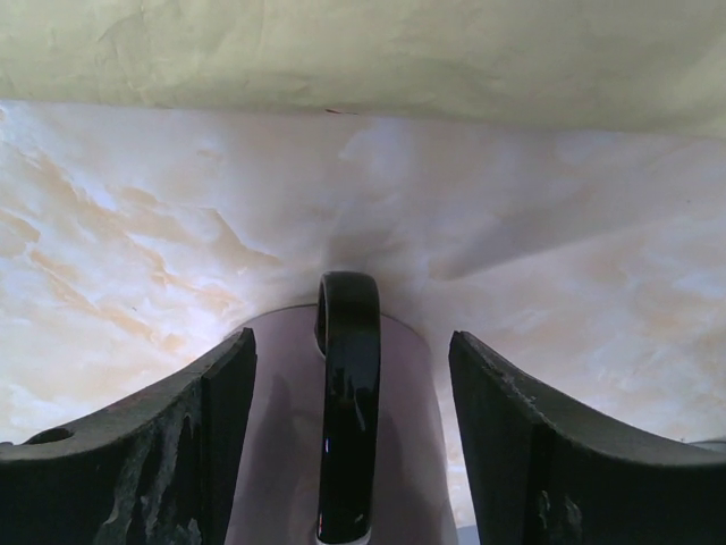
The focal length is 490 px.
Input: What's the distance from my viewpoint to the point at 589,125 in m? Format: JSON
Output: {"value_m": 0.106}
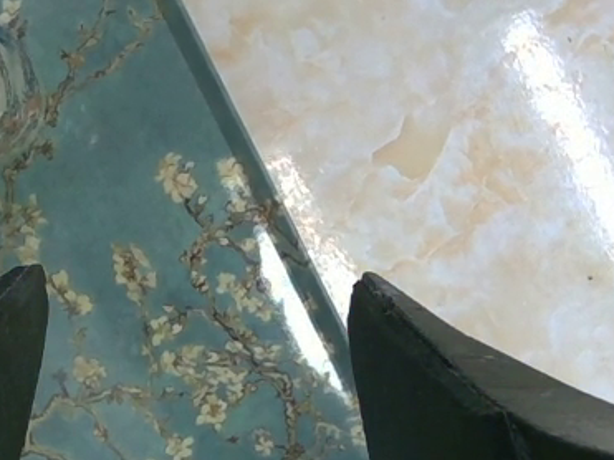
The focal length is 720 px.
Input: What's the distance from my viewpoint to the point at 470,396 in m? Format: JSON
Output: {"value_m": 0.090}
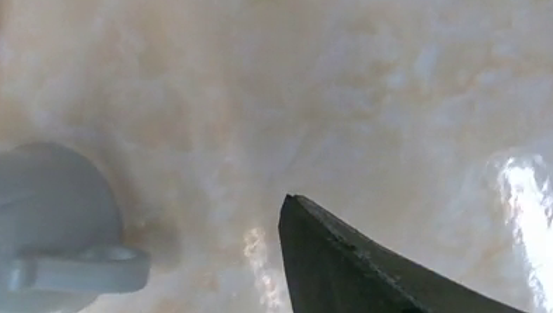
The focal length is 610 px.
Input: What's the distance from my viewpoint to the point at 319,110 in m? Format: JSON
Output: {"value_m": 0.263}
